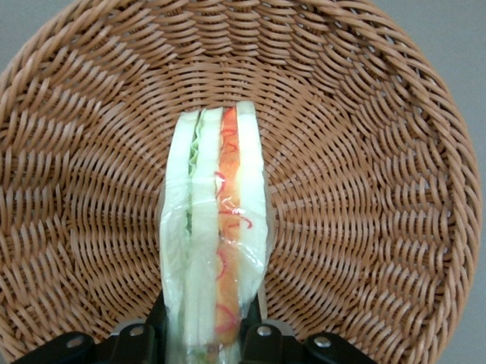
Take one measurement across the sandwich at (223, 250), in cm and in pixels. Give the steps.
Actual size: about 4.6 cm
Edges: (159, 250), (269, 250)
Size in pixels = 269 - 159 = 110 px
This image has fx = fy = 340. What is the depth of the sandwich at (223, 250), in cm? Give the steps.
Distance from the camera = focal length * actual size / size in pixels = 340 * 4.6 / 110 = 14.2 cm
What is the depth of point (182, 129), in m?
0.166
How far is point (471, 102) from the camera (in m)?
0.238
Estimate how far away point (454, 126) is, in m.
0.181
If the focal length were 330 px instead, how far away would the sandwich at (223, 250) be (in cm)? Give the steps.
Distance from the camera = focal length * actual size / size in pixels = 330 * 4.6 / 110 = 13.8 cm
